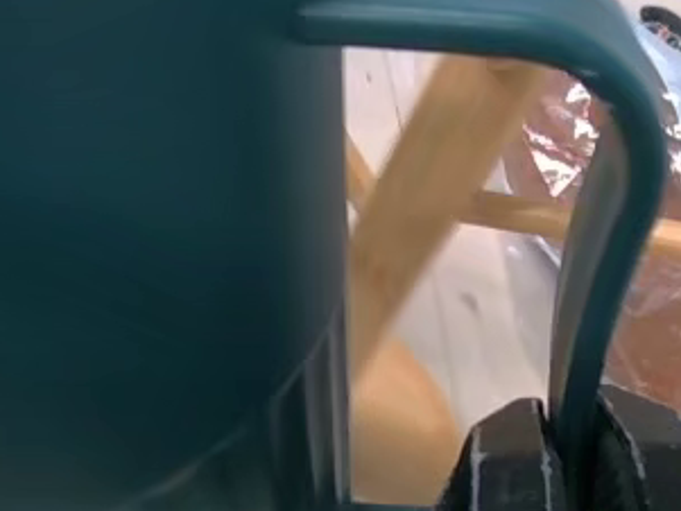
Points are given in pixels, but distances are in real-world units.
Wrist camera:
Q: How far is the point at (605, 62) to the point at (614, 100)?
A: 0.3 centimetres.
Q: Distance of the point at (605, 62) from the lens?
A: 6.2 centimetres.
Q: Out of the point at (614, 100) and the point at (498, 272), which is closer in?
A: The point at (614, 100).
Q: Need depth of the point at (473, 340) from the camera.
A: 36.2 centimetres.
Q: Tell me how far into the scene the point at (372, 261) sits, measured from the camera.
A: 19.9 centimetres.
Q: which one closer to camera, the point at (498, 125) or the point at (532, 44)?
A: The point at (532, 44).
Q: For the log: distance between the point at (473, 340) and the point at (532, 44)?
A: 30.7 centimetres.
